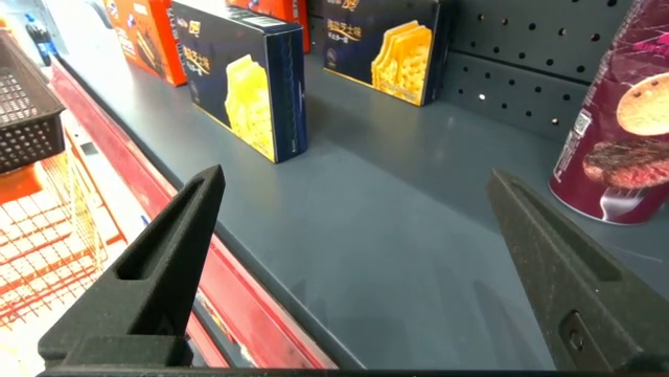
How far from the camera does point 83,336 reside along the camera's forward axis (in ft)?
0.203

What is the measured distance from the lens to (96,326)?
0.209 feet

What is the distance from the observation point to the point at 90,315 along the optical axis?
6.5 cm

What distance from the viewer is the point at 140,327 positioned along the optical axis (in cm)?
6.6

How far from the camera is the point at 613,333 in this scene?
0.066m

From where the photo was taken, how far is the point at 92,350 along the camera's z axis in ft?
0.191

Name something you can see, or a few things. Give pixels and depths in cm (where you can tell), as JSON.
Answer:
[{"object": "standing crisp can", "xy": [618, 136]}, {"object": "dark cracker boxes", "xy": [246, 89], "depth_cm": 27.2}]

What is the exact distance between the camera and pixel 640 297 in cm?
7.1
